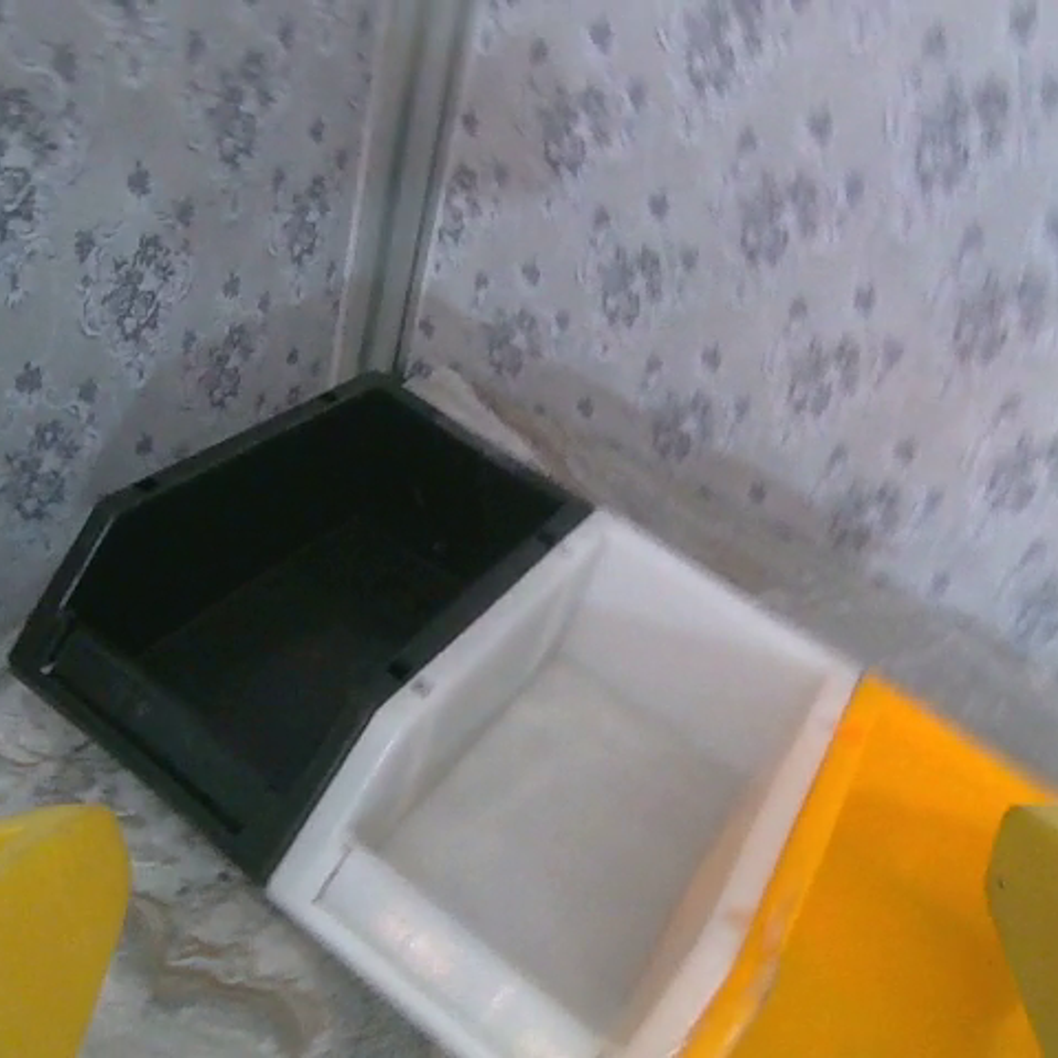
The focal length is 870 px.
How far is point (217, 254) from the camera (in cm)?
39.1
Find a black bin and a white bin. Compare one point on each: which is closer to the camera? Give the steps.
Black bin: at (272, 598), depth: about 37.6 cm
White bin: at (578, 818), depth: about 34.0 cm
Compare the depths: 34.0 < 37.6
Closer to the camera: white bin
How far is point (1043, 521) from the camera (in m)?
0.456
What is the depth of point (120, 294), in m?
0.348
